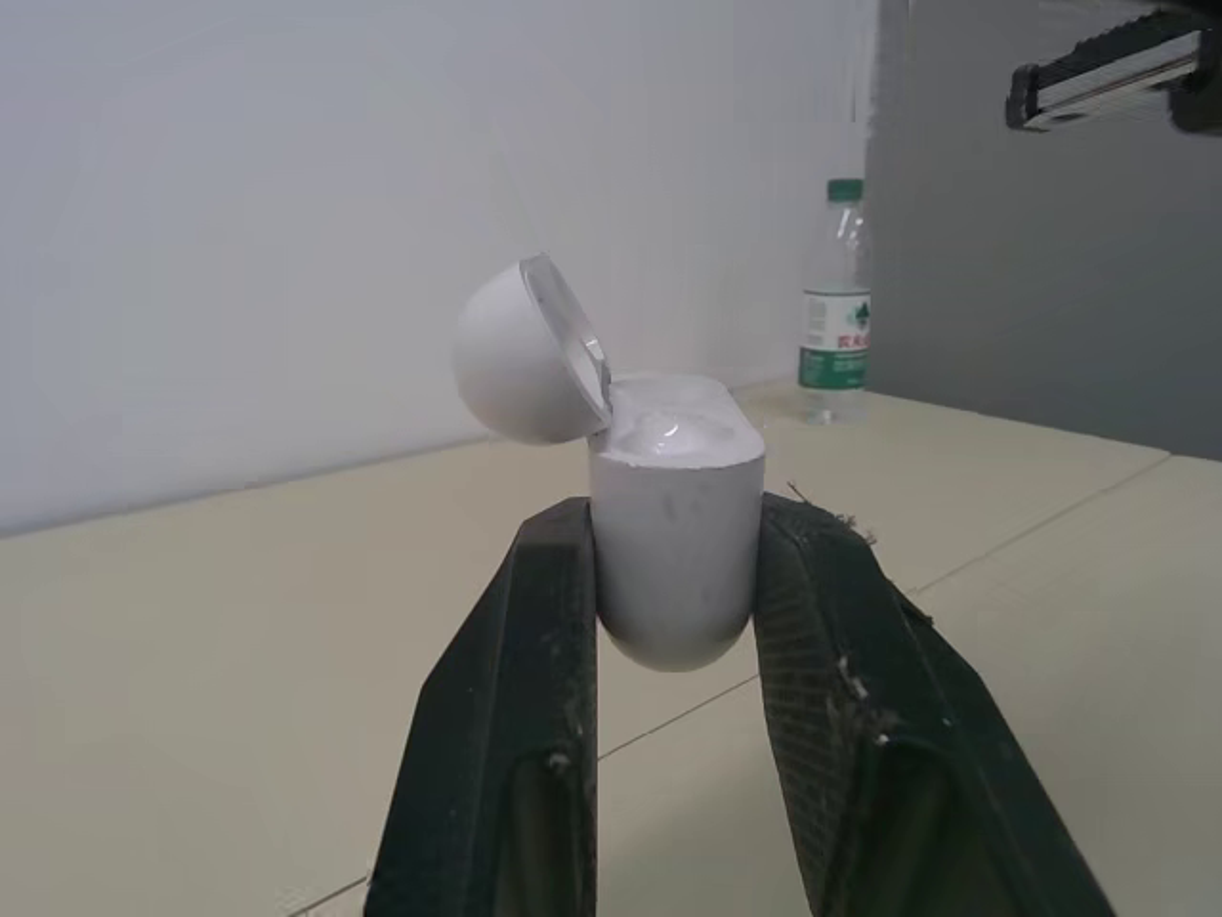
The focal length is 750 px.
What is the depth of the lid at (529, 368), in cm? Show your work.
Real span ≈ 1.9 cm
Endpoints: (487, 284), (565, 439)
Span in pixels = √((565 - 487)² + (439 - 284)²) = 174 px
Depth = focal length · real span / span in pixels = 750 · 1.9 / 174 = 8.2 cm
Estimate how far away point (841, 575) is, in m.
0.07
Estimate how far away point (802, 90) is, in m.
0.79
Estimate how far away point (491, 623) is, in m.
0.07
